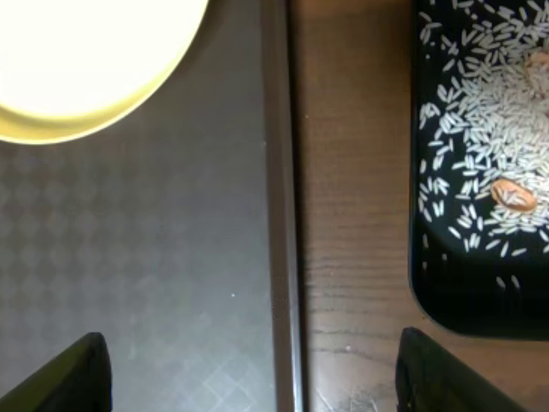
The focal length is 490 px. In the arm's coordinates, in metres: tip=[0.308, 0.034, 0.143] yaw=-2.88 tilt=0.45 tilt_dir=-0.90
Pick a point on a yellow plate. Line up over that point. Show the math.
Yellow plate: at (45, 14)
Spot straight below the gripper: (302, 259)
Gap right in the picture ≈ -0.138 m
Gap up in the picture ≈ 0.128 m
Picture right, in the arm's axes = (cos(yaw), sin(yaw)) = (cos(-2.88), sin(-2.88)) = (-0.966, -0.259)
Picture up, in the arm's axes = (-sin(yaw), cos(yaw)) = (0.259, -0.966)
Move = gap right × picture right + gap up × picture up = -0.138 × (-0.966, -0.259) + 0.128 × (0.259, -0.966) = (0.166, -0.088) m
Goal = tip + move = (0.308, 0.034) + (0.166, -0.088) = (0.474, -0.054) m
Length of the move = √(0.166² + (-0.088)²) = 0.188 m
Lined up to begin with (within 0.02 m)? 0.188 ≥ 0.02, so no
